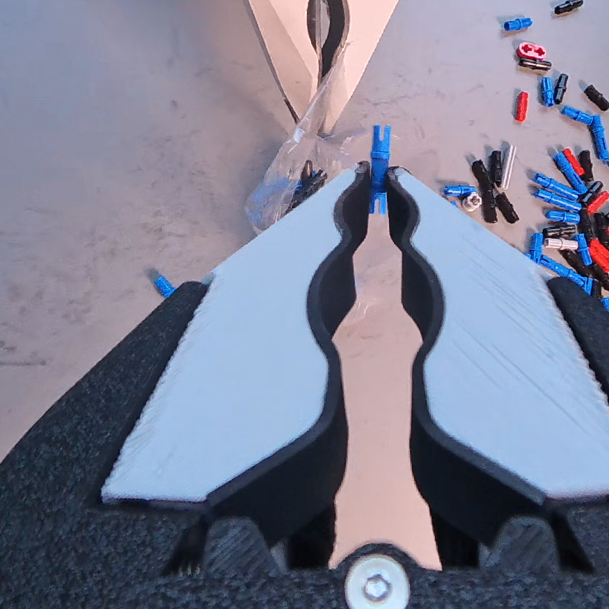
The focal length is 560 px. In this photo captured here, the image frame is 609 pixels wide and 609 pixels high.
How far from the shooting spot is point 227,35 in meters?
0.258

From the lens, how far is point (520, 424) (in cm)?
7.1

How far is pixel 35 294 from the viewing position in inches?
9.69

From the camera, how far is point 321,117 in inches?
7.44

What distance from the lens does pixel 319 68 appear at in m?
0.181

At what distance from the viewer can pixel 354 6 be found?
0.171 m

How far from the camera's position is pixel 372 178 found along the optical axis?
0.142m

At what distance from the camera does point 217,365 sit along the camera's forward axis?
0.084 meters

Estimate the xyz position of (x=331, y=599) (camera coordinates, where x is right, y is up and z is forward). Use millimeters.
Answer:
(3, -26, 55)

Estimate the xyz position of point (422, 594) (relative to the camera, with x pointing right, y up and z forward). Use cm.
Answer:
(1.2, -2.6, 5.5)

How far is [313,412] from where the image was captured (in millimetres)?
76
